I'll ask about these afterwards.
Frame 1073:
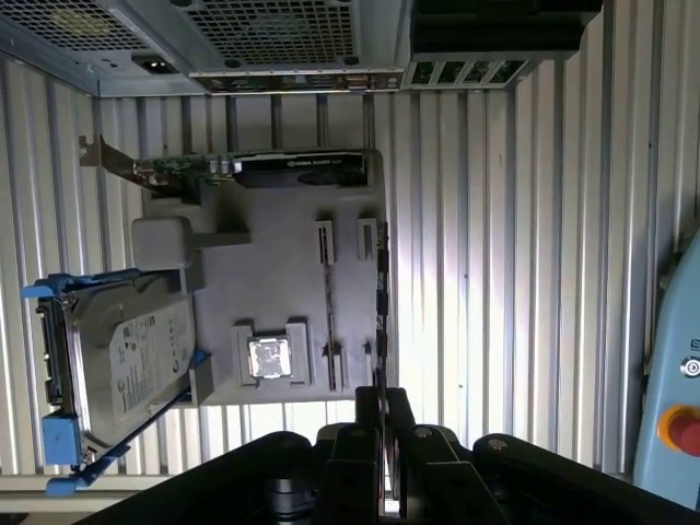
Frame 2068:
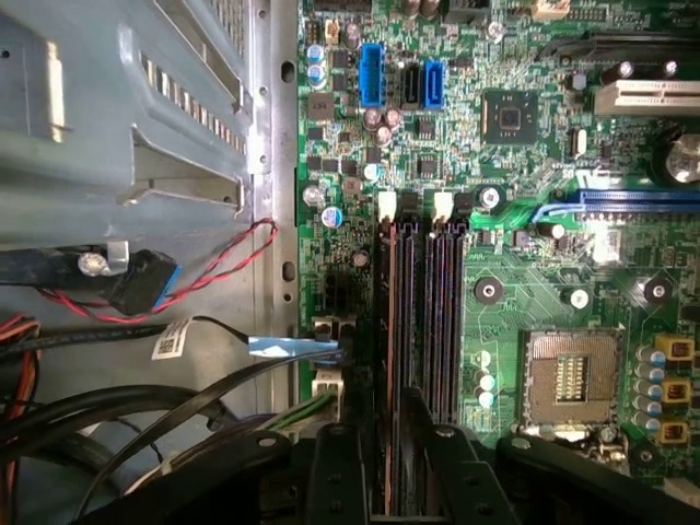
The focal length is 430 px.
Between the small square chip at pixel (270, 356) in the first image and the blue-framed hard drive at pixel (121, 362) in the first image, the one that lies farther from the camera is the small square chip.
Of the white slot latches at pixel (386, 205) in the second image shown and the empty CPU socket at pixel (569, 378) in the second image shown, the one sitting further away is the empty CPU socket.
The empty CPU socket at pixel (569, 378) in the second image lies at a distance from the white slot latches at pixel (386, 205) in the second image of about 4.4 inches.
